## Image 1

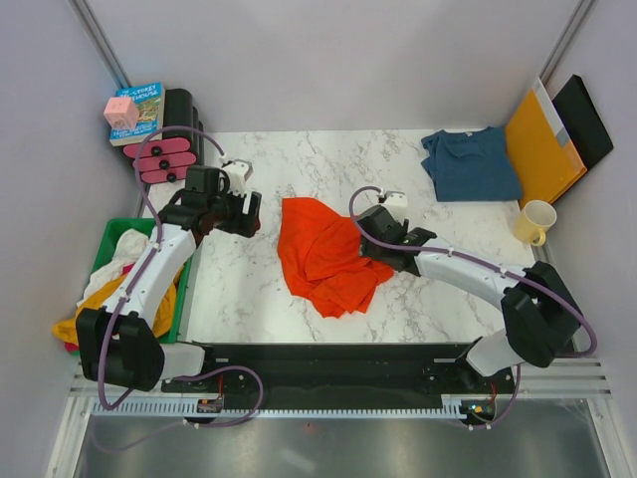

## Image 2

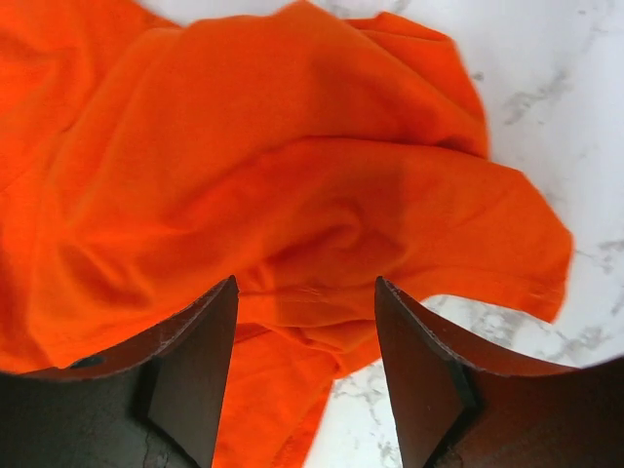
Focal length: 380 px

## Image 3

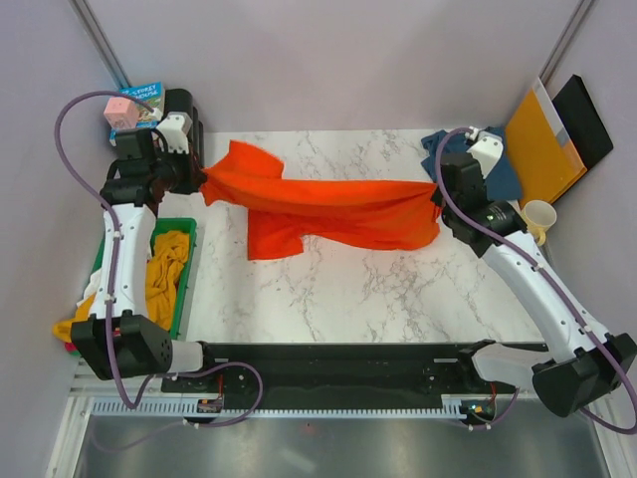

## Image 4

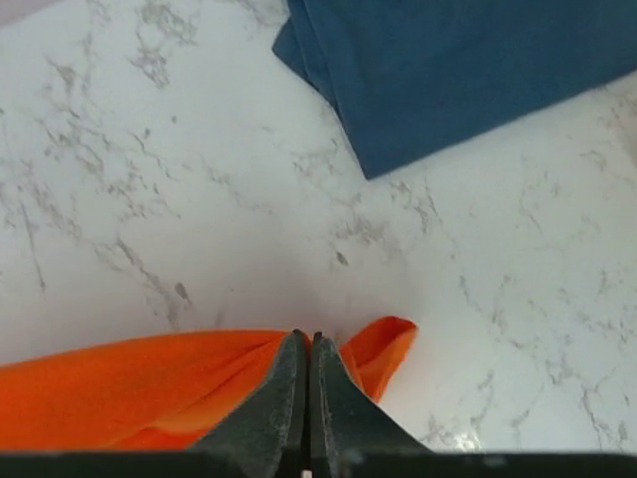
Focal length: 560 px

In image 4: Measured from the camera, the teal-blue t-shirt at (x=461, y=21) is 45.2 cm away.
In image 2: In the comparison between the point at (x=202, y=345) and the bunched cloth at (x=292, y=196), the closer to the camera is the point at (x=202, y=345).
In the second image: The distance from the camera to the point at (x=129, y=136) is 17.9 cm.
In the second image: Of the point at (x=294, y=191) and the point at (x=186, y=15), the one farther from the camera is the point at (x=186, y=15).
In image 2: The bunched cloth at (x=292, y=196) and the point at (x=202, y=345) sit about 9.1 cm from each other.
